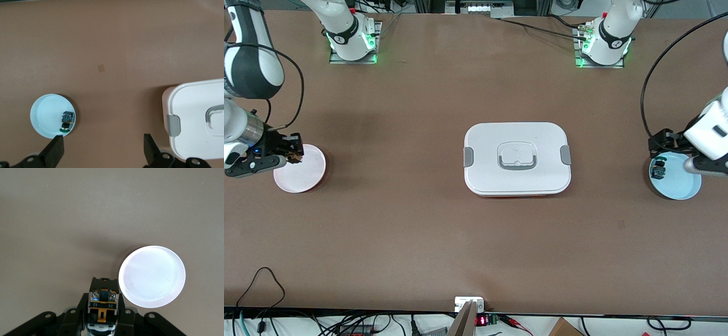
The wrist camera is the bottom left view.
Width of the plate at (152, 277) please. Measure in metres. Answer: 0.184 metres.
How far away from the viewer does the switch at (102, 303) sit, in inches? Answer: 4.9 inches.
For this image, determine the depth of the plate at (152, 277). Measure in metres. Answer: 0.388 metres.
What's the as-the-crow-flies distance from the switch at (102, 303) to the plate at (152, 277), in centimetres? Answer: 29.2 centimetres.
